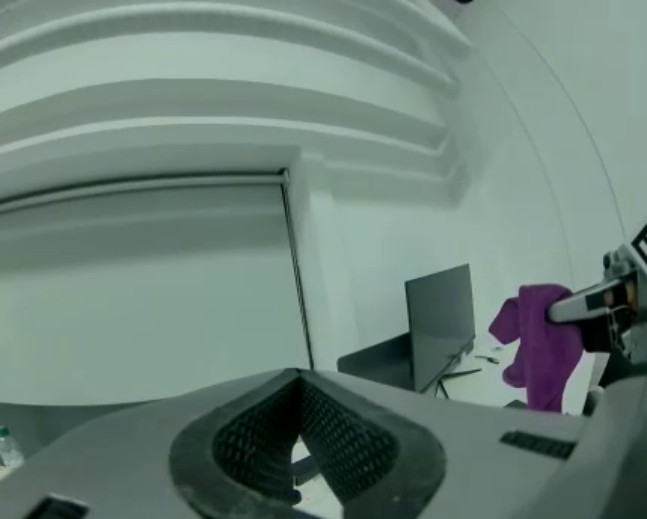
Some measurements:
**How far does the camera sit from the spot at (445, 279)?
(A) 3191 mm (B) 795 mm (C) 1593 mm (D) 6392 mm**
(B)

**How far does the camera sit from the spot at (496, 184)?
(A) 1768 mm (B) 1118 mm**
(B)

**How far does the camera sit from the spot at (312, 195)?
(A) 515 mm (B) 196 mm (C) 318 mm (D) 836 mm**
(D)

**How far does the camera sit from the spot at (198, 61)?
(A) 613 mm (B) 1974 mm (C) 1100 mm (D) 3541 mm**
(A)

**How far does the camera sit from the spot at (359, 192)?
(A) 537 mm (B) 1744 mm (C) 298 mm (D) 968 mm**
(D)

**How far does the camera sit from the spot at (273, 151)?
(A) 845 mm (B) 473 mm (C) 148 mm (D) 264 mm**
(A)

